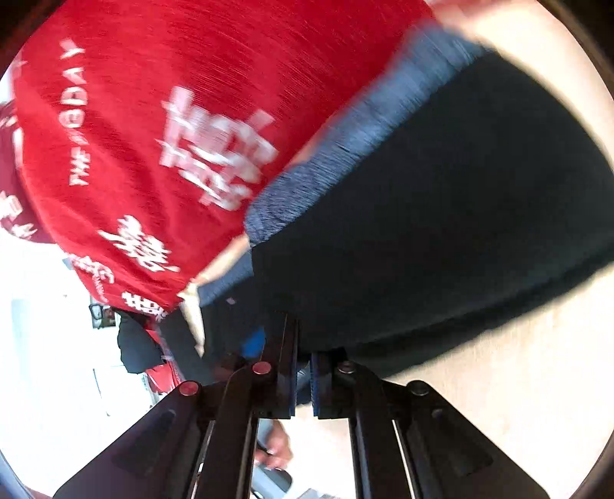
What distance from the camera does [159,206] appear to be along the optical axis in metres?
0.316

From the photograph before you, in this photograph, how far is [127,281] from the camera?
23.58 inches

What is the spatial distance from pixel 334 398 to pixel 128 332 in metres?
1.494

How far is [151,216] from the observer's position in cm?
33.8

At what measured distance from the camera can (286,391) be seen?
75 mm

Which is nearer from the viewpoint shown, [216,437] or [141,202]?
[216,437]

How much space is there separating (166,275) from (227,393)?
57.6cm

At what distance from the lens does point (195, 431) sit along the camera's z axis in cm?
5.2

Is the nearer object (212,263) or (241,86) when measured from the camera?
(241,86)

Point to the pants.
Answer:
(441, 238)

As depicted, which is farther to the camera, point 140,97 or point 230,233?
point 230,233

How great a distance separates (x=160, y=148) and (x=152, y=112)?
0.052 meters

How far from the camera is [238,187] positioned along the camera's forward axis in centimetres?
27.5

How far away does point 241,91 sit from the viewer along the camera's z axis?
0.510ft

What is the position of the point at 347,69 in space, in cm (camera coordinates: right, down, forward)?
(3.7, -15.4, 14.2)

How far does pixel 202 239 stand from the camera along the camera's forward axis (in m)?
0.393

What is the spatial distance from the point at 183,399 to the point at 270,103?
0.214 m

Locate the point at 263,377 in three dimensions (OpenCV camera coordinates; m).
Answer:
(-0.014, 0.042, 0.077)
